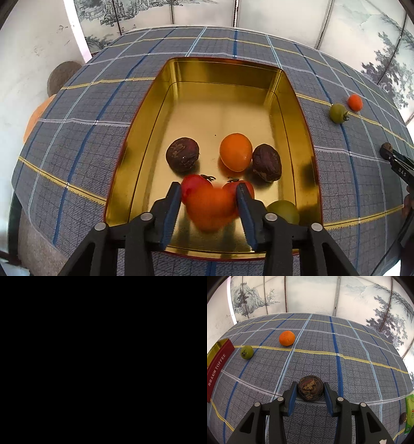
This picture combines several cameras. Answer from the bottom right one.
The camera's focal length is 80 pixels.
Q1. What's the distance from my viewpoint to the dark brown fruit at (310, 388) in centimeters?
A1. By my estimate, the dark brown fruit at (310, 388) is 10.2 cm from the camera.

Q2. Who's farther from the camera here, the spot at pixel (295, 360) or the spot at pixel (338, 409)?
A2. Of the spot at pixel (295, 360) and the spot at pixel (338, 409), the more distant from the viewpoint is the spot at pixel (295, 360).

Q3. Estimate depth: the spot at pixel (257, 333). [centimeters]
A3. The distance from the camera to the spot at pixel (257, 333) comes out to 24.9 cm.

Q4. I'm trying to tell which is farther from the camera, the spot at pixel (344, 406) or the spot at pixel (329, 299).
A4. Between the spot at pixel (344, 406) and the spot at pixel (329, 299), the one lying at greater depth is the spot at pixel (329, 299).

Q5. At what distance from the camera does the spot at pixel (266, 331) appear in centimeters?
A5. Along the camera's viewing axis, the spot at pixel (266, 331) is 25.3 cm out.

